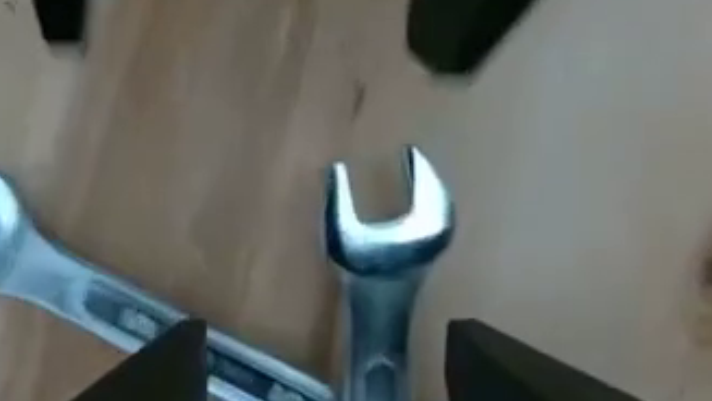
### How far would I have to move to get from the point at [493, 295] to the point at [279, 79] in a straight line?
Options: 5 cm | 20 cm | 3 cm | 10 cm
5 cm

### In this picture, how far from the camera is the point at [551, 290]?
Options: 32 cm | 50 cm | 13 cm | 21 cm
13 cm

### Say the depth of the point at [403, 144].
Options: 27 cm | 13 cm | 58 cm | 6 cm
13 cm

